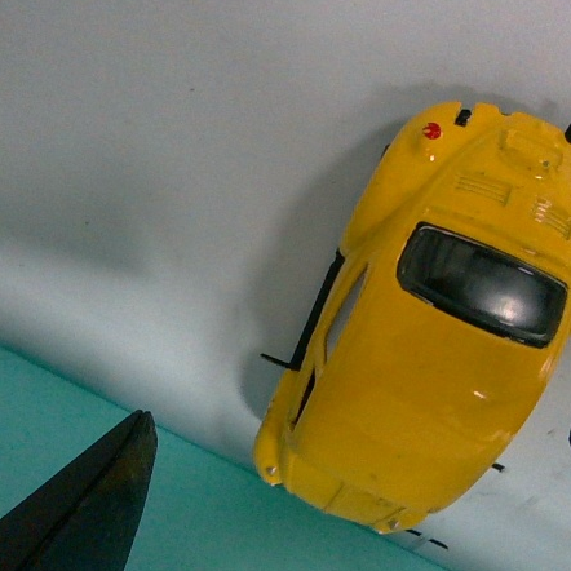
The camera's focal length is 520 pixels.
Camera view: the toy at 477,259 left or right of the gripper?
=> For the toy at 477,259, it's right.
